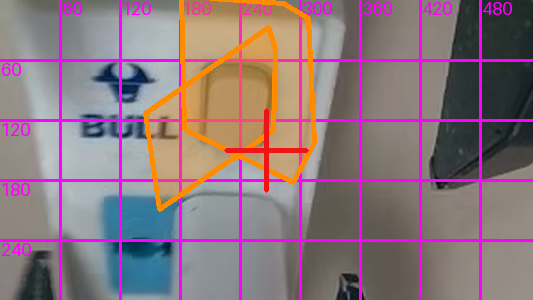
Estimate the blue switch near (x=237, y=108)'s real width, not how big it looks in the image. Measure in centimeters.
1.2
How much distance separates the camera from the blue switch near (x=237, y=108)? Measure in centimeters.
12.4
